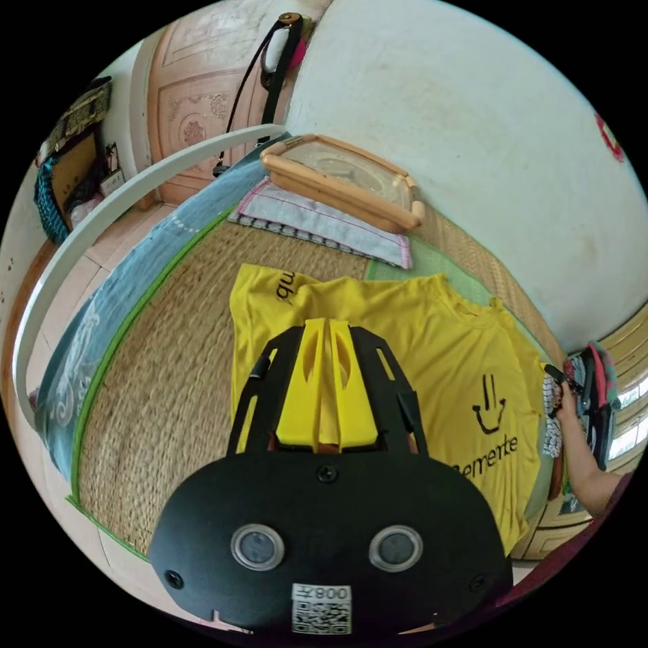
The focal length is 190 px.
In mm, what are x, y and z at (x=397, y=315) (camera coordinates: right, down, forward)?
(201, -23, 508)

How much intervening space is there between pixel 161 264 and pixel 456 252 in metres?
1.203

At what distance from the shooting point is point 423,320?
1.741ft

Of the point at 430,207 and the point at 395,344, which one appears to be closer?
the point at 395,344

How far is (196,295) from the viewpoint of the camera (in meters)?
0.389

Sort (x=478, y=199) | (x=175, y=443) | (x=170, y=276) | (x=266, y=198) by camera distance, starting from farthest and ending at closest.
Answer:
(x=478, y=199), (x=266, y=198), (x=170, y=276), (x=175, y=443)

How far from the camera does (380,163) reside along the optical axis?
819 millimetres

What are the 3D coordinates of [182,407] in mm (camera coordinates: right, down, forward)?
(-273, 158, 291)

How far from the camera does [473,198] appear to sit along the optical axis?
776mm

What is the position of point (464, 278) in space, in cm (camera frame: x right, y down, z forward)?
(66.1, -22.0, 74.9)

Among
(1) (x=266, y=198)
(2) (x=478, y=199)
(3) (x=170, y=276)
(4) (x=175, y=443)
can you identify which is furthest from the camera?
(2) (x=478, y=199)

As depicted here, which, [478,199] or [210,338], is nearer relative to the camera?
[210,338]

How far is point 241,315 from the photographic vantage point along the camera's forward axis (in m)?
0.392

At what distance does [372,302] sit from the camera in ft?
1.603

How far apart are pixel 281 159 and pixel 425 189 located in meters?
0.867

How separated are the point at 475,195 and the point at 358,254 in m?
0.939

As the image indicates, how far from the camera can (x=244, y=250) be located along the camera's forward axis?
0.478 metres

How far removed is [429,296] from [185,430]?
2.441ft

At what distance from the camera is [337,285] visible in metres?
0.478

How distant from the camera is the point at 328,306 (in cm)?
45.5

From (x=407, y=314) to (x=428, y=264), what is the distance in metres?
0.326

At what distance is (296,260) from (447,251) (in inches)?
29.70

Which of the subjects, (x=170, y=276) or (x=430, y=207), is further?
(x=430, y=207)
